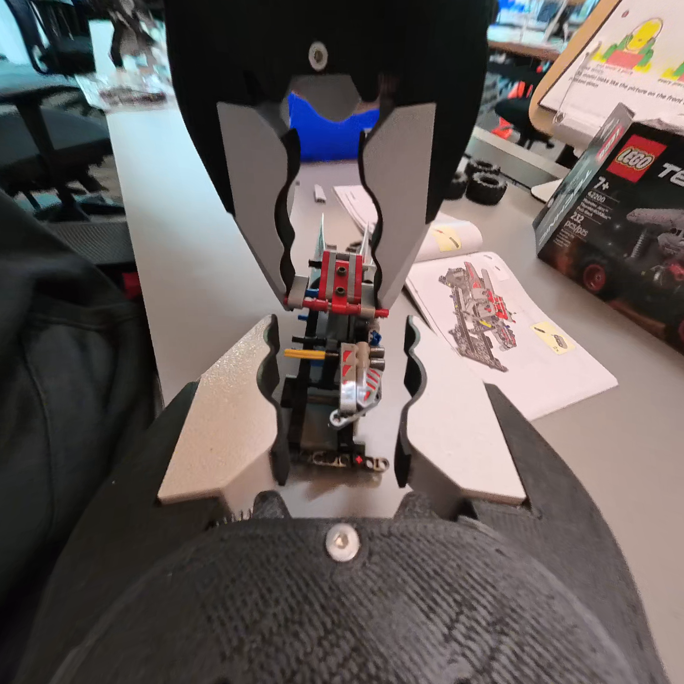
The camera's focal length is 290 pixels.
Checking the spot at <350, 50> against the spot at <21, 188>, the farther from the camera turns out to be the spot at <21, 188>.
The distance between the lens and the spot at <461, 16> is 3.1 in.
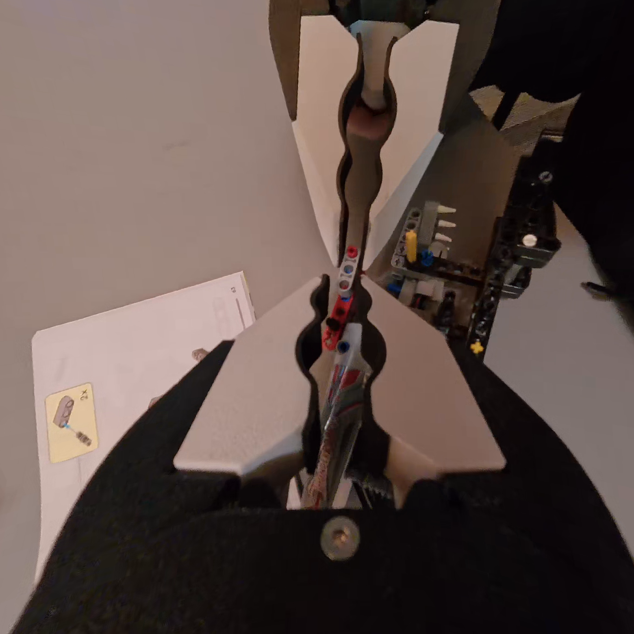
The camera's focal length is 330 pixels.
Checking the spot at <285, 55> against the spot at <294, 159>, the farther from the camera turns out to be the spot at <294, 159>.
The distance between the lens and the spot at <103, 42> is 11.1 in.
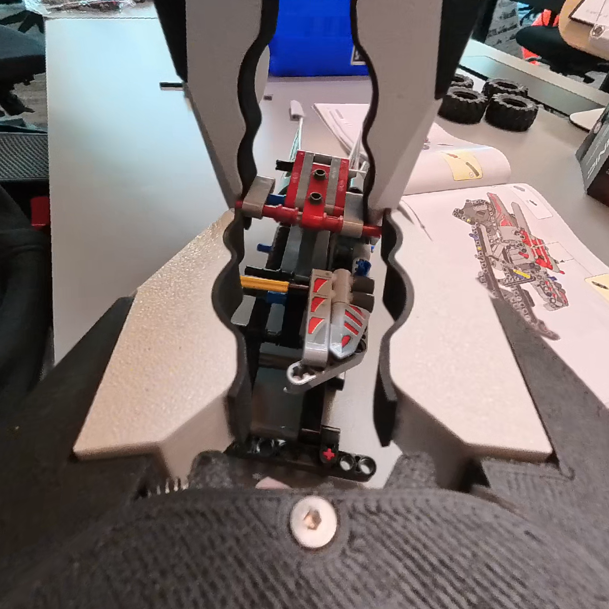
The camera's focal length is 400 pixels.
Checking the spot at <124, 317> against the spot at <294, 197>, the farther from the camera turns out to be the spot at <294, 197>.
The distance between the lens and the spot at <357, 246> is 6.7 in.
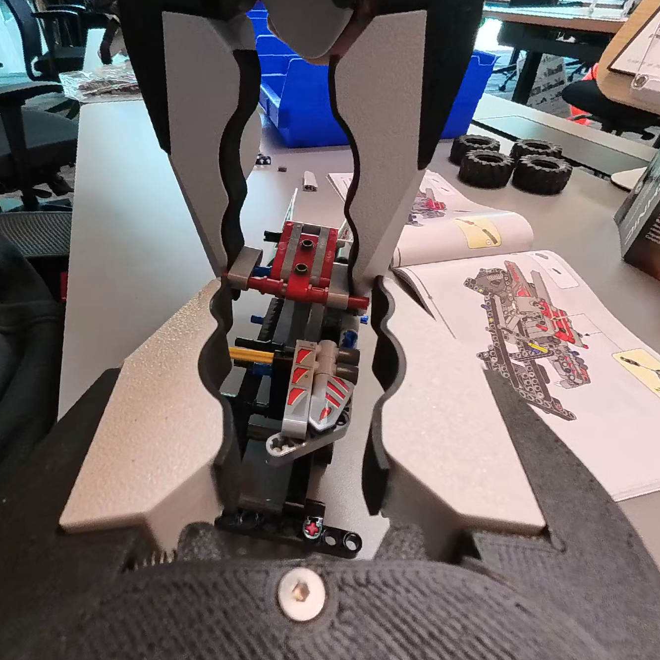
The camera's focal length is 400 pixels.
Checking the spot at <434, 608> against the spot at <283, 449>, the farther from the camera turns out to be the spot at <283, 449>.
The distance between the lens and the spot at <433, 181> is 18.1 in.
